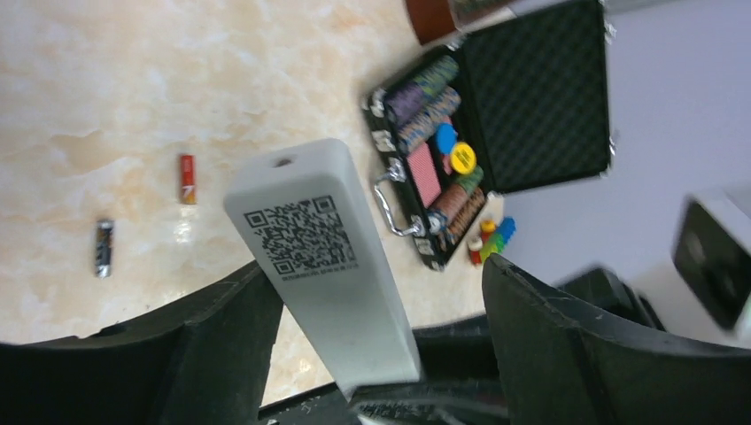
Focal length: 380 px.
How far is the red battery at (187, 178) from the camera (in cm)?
33.2
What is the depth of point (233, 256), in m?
0.37
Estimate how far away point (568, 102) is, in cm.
61.1
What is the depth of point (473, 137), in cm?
67.2
